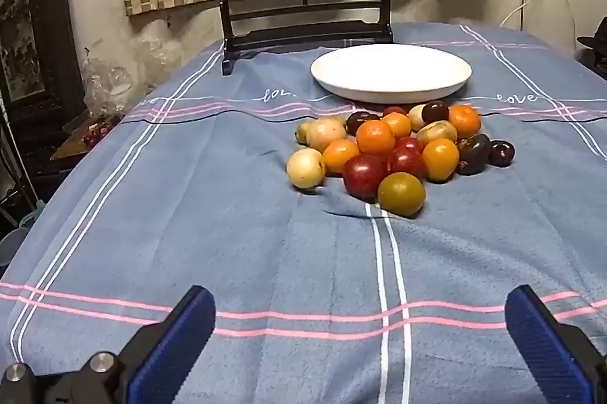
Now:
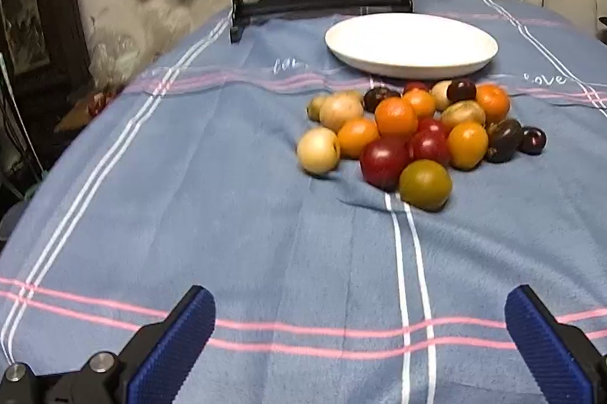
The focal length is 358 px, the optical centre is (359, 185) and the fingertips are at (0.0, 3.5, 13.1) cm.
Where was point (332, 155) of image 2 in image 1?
[318, 171]
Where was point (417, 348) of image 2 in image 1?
[395, 327]
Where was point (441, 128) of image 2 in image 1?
[416, 145]
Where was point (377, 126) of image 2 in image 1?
[358, 146]
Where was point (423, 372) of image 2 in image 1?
[400, 347]
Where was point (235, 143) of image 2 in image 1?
[229, 164]
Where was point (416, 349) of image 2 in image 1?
[393, 328]
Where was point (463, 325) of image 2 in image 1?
[435, 308]
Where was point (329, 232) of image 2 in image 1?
[316, 238]
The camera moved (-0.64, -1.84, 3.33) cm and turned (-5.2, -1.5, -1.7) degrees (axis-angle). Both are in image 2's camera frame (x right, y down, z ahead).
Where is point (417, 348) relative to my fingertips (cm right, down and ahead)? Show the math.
In image 1: (395, 327)
Lens distortion: too large to triangulate
Estimated depth ≈ 17.1 cm
Right of the camera ≈ 3.1 cm
Down from the camera ≈ 8.5 cm
From the fingertips = (right, down, depth) - fingertips = (3.1, 8.5, 17.1) - (0.0, 3.5, 13.1) = (3.1, 5.0, 4.0) cm
Between the fingers? no
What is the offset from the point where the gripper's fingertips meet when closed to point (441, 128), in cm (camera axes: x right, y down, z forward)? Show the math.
In image 1: (416, 145)
Lens distortion: too large to triangulate
Estimated depth ≈ 32.2 cm
Right of the camera ≈ 7.6 cm
Down from the camera ≈ -5.2 cm
From the fingertips = (right, down, depth) - fingertips = (7.6, -5.2, 32.2) - (0.0, 3.5, 13.1) = (7.6, -8.7, 19.1) cm
Between the fingers? no
